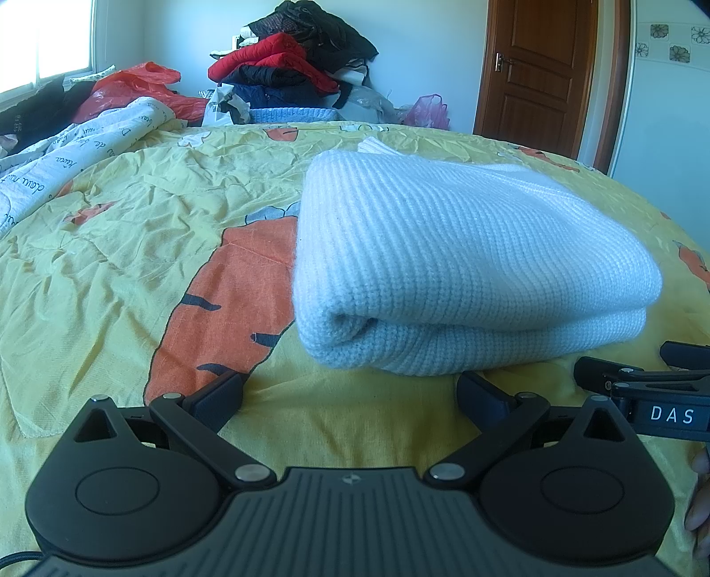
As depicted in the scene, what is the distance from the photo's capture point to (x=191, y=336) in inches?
6.48

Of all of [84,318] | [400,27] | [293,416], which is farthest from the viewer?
[400,27]

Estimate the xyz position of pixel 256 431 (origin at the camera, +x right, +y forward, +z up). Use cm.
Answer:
(-3.9, 12.7, -5.5)

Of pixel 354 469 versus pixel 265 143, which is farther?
pixel 265 143

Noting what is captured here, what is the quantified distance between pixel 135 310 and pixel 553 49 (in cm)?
268.0

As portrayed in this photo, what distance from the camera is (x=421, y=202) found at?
0.158 metres

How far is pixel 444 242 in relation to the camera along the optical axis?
138mm

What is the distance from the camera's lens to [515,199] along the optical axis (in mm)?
184

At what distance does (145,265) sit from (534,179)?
0.312 m

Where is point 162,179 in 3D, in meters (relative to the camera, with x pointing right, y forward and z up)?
(-0.230, 0.342, 0.144)

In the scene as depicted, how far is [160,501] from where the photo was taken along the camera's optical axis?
0.046m

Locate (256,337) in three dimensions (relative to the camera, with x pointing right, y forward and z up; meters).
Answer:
(-0.049, 0.168, -0.021)

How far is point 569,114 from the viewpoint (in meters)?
1.784

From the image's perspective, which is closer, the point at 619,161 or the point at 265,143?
the point at 265,143

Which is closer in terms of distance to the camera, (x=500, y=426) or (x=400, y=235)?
(x=500, y=426)

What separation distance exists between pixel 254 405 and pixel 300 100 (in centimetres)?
162.8

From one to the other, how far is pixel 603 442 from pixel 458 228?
0.369ft

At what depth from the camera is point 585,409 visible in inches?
2.96

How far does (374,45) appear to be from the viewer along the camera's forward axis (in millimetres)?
1737

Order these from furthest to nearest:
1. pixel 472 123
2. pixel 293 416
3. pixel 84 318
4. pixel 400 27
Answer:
pixel 472 123
pixel 400 27
pixel 84 318
pixel 293 416

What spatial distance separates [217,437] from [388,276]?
0.262ft

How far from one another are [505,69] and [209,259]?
2.403 meters

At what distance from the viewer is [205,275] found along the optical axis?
0.673ft
